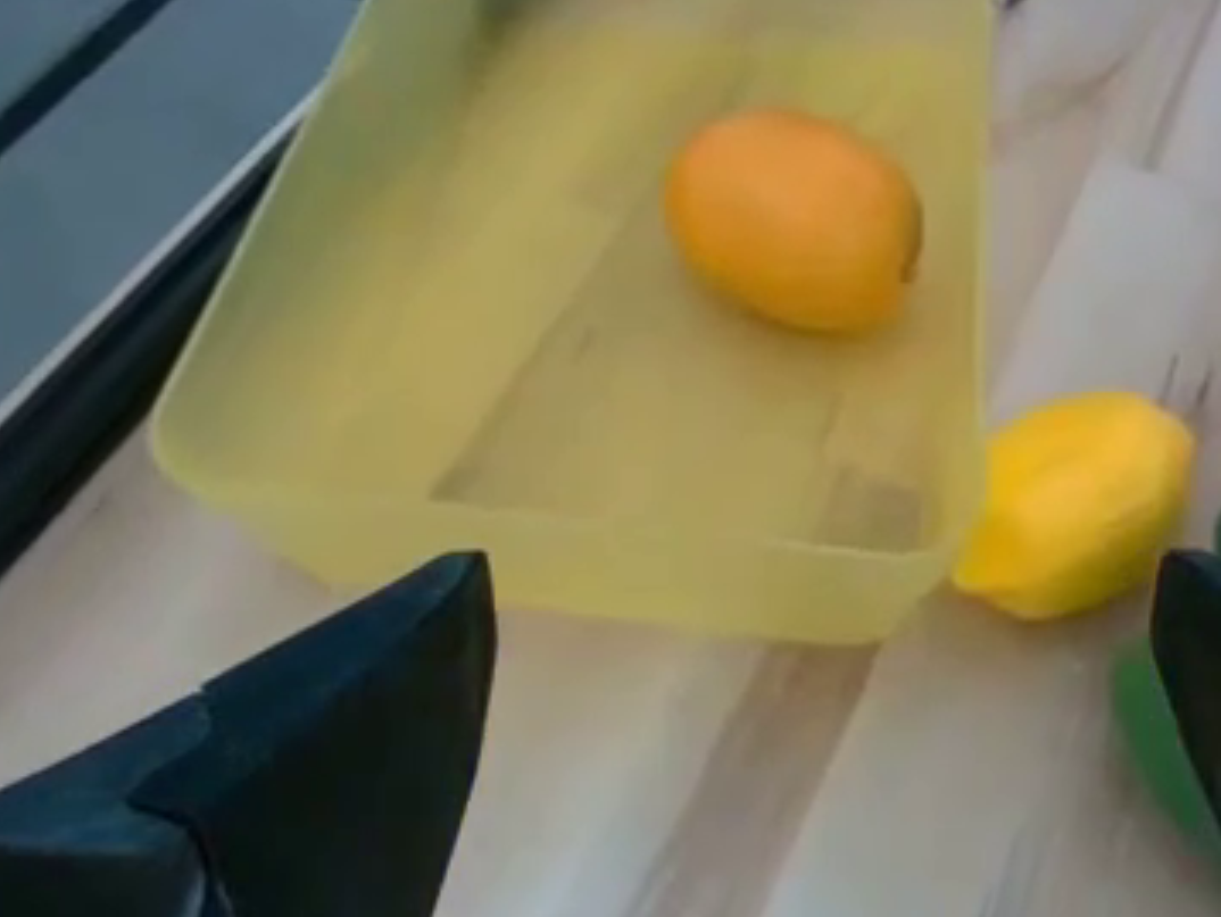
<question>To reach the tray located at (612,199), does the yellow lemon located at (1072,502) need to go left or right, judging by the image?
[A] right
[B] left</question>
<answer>B</answer>
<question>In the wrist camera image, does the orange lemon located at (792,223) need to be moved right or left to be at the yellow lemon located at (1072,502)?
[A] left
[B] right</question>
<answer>B</answer>
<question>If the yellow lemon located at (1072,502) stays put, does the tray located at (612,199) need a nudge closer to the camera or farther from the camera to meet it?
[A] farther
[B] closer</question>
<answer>B</answer>
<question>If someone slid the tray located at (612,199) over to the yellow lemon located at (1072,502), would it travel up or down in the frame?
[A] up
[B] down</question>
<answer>B</answer>
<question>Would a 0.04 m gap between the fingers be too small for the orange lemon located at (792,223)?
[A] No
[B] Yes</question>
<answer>B</answer>
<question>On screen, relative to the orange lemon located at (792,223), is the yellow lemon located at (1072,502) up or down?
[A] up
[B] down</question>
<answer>B</answer>
